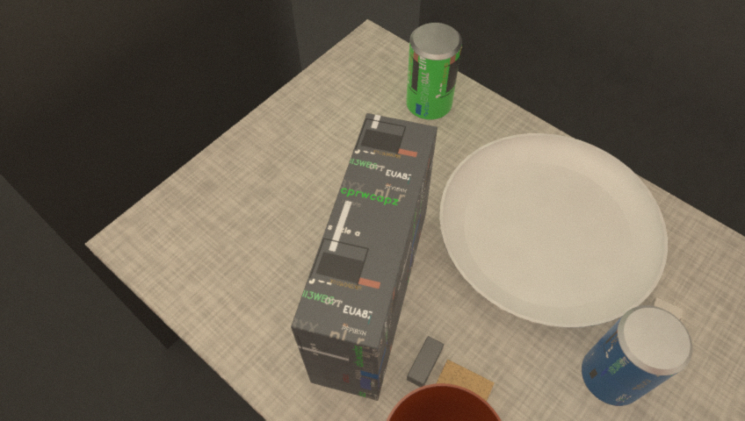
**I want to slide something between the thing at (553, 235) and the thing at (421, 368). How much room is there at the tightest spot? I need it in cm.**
7 cm

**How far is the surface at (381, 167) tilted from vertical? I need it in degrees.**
90°

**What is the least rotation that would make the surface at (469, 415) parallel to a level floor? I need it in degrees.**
81°

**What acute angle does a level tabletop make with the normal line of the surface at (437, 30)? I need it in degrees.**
90°

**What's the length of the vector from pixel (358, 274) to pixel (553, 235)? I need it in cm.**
32 cm

